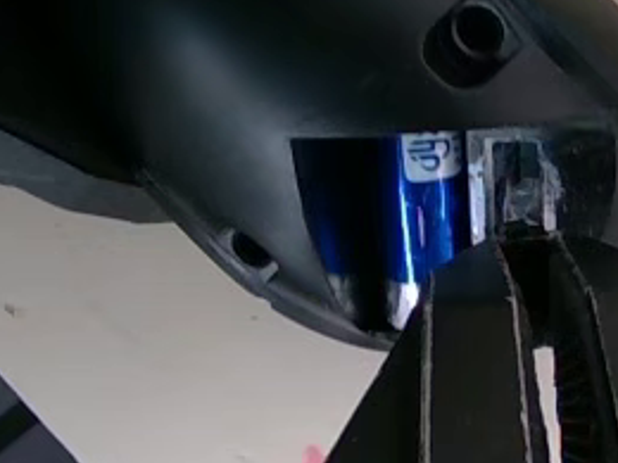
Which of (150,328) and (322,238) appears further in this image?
(150,328)

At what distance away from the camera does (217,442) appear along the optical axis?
0.606 feet

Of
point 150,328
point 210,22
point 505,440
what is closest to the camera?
point 505,440

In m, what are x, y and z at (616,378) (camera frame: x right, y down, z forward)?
(0.023, 0.011, 0.067)

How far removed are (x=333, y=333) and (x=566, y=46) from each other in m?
0.056

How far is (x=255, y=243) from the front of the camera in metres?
0.129

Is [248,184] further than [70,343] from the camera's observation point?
No

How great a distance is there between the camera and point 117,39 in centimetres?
11.9

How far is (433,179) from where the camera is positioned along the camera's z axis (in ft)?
0.380

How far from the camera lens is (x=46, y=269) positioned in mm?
185

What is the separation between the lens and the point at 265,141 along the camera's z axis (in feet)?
0.374

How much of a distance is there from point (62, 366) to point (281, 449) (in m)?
0.048

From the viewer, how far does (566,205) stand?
4.45 inches

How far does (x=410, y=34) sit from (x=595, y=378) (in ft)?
0.156

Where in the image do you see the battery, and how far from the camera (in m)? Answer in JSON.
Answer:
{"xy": [410, 205], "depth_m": 0.118}

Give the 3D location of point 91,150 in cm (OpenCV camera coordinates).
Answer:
(-2.9, -1.1, 13.0)

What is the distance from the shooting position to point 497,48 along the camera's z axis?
0.336ft
